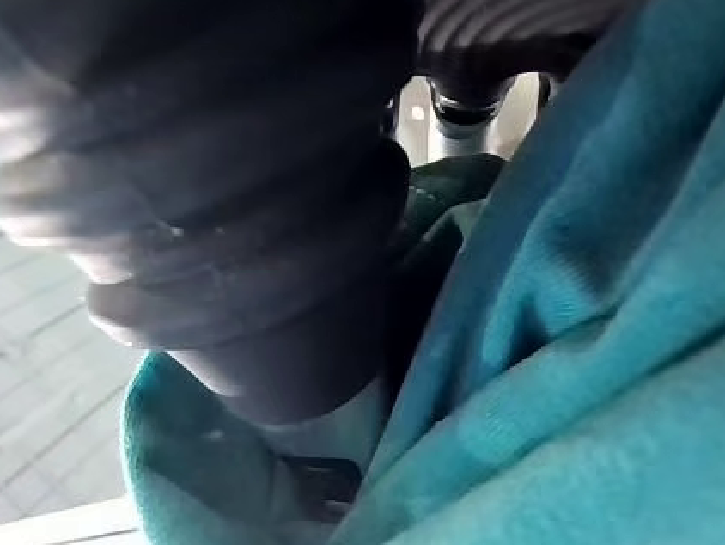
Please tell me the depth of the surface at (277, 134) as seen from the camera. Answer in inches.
2.1
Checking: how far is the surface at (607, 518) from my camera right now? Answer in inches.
2.1
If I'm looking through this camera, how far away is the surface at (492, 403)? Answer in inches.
2.5
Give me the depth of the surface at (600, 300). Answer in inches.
2.5
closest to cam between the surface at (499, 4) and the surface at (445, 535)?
surface at (445, 535)
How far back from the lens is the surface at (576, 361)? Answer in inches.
2.4
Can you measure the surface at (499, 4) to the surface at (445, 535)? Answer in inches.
2.9
